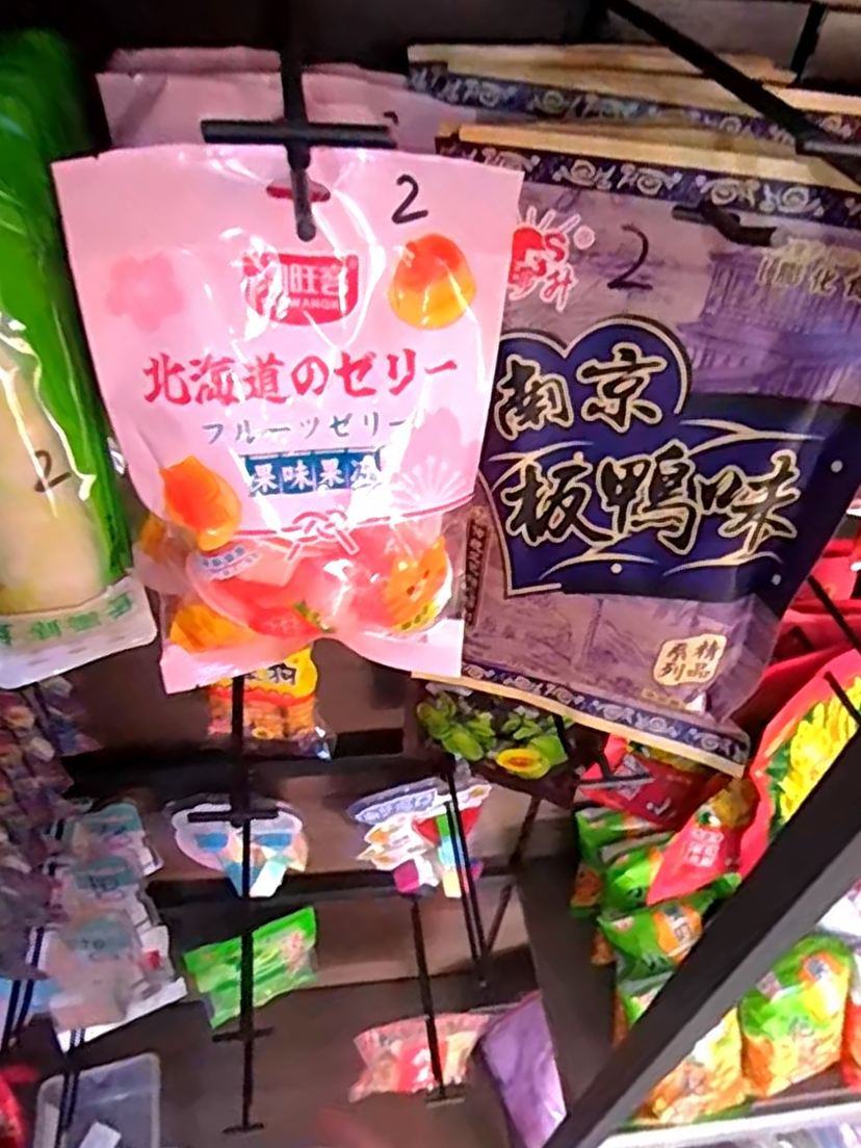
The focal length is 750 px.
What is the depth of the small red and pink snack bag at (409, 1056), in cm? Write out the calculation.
Endpoints: (354, 1041), (488, 1024)
Real size ≈ 16.8 cm
Size in the image = √((488 − 354)² + (1041 − 1024)²) = 135 px
Distance from the camera = focal length × real size ÷ size in the image = 750 × 16.8 ÷ 135 = 93.3 cm
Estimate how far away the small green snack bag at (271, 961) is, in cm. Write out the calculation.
Endpoints: (189, 987), (317, 939)
Real size ≈ 17.8 cm
Size in the image = √((317 − 189)² + (987 − 939)²) = 137 px
Distance from the camera = focal length × real size ÷ size in the image = 750 × 17.8 ÷ 137 = 97.4 cm
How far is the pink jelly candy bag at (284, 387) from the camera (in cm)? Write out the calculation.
Endpoints: (194, 144), (194, 690)
Real size ≈ 23.2 cm
Size in the image = 690 − 144 = 546 px
Distance from the camera = focal length × real size ÷ size in the image = 750 × 23.2 ÷ 546 = 31.9 cm
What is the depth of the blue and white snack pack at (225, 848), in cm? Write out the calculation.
Endpoints: (177, 846), (308, 847)
Real size ≈ 13.5 cm
Size in the image = √((308 − 177)² + (847 − 846)²) = 131 px
Distance from the camera = focal length × real size ÷ size in the image = 750 × 13.5 ÷ 131 = 77.3 cm
